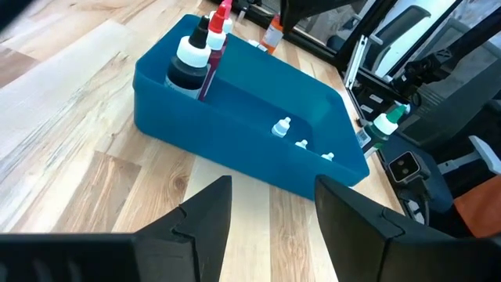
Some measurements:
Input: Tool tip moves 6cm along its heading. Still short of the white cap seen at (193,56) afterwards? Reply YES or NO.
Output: YES
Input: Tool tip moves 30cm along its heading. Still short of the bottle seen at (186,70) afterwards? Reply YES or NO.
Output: NO
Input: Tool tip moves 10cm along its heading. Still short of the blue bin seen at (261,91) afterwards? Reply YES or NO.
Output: YES
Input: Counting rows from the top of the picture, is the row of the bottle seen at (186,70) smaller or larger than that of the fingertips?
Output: The row number is smaller for the bottle seen at (186,70).
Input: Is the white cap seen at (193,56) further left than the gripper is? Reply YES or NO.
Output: YES
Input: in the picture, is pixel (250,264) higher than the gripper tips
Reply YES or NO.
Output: NO.
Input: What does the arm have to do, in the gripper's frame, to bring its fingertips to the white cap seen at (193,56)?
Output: In the gripper's own frame, the offset from the fingertips to the white cap seen at (193,56) is 6.1cm to the left, 5.2cm up and 13.2cm forward.
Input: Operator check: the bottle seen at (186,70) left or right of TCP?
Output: Compared with the jaws, the bottle seen at (186,70) is off to the left.
